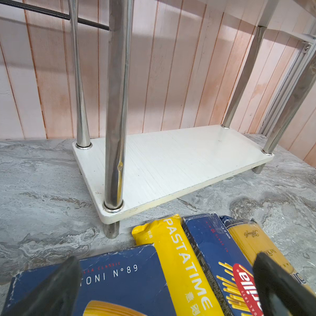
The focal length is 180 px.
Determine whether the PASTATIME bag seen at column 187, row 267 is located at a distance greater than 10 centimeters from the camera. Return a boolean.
True
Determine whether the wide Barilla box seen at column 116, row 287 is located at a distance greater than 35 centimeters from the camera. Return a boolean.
False
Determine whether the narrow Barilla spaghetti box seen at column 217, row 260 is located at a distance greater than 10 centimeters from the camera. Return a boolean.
True
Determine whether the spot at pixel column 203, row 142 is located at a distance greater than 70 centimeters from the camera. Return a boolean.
False
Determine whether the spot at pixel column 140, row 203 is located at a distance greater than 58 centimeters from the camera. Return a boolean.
False
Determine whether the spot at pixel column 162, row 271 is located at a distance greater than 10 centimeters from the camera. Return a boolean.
True
